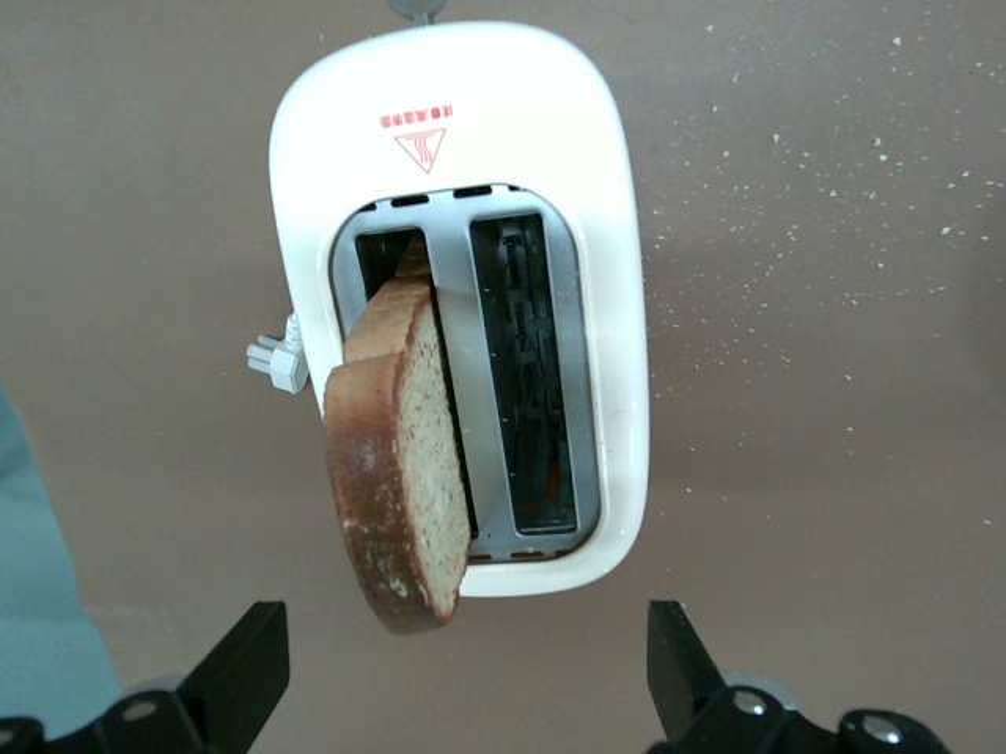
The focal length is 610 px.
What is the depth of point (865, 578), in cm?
42.4
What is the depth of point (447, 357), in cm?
23.9
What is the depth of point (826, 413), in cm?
38.5
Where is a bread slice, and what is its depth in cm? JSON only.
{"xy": [396, 475], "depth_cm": 16.4}
